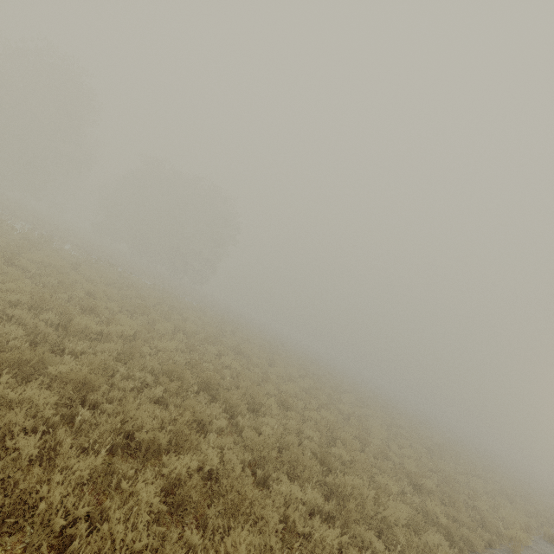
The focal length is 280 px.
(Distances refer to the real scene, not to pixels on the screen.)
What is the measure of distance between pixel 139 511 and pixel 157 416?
2.29 metres

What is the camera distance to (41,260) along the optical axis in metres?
11.9

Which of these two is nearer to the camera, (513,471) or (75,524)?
(75,524)

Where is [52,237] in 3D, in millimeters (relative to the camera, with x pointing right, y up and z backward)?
(-16472, 2888, -20312)

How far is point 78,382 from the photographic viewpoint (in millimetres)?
4707

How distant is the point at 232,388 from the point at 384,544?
212 inches

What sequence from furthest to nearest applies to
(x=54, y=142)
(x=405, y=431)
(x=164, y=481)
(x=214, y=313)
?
(x=54, y=142) > (x=214, y=313) > (x=405, y=431) > (x=164, y=481)

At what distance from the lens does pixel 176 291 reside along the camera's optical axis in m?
29.8

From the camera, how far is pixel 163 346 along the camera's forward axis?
939 cm

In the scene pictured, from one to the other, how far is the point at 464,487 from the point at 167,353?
45.0ft

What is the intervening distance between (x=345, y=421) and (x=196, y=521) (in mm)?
10741

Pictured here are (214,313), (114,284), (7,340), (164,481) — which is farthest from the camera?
(214,313)

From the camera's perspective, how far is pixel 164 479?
13.0ft

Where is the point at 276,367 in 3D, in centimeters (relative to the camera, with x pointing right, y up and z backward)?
(-3, -550, -1684)

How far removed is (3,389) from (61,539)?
2050mm

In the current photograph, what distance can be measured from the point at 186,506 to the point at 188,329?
1043 cm

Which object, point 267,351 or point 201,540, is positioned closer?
point 201,540

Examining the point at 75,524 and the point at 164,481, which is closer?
the point at 75,524

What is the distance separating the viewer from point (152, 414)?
5.26 meters
